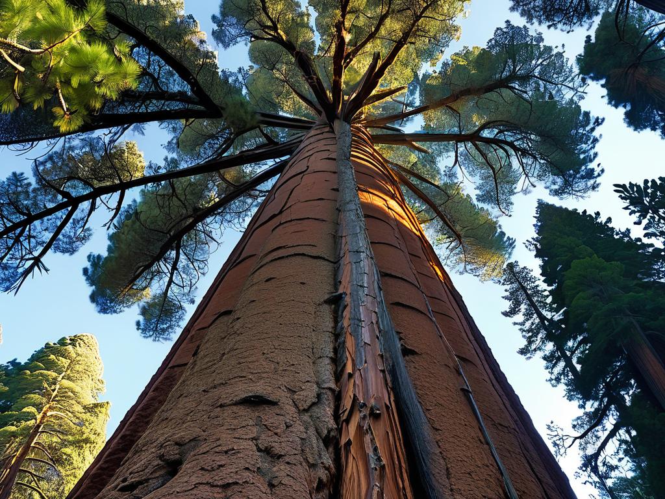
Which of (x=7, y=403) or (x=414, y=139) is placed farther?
(x=7, y=403)

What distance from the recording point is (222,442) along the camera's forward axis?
69 centimetres

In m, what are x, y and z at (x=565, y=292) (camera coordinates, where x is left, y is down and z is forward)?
(-5.13, 0.95, 9.46)

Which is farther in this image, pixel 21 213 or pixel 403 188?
pixel 403 188

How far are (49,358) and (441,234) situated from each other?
1027 cm

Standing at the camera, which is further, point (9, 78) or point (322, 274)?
point (9, 78)

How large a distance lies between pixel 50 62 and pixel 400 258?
5.84ft

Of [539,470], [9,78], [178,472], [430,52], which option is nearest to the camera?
[178,472]

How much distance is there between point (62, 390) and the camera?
9539mm

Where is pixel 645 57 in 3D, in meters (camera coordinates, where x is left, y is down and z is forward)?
(-8.37, -5.13, 11.46)

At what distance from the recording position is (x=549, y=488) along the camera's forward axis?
1022mm

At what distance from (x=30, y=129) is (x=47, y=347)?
1056 centimetres

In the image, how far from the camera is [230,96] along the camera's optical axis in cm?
412

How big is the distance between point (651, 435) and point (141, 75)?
9.18m

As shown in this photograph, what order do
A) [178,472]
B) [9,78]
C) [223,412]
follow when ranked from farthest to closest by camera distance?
[9,78] > [223,412] > [178,472]

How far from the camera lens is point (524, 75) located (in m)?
4.79

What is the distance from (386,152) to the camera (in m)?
7.77

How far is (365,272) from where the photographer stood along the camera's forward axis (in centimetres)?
122

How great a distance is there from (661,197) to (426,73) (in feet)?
22.0

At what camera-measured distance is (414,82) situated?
8648 millimetres

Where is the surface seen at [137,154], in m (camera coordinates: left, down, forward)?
(2.26, -1.10, 4.96)

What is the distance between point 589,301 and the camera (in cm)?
857

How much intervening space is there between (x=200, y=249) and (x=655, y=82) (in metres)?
12.5
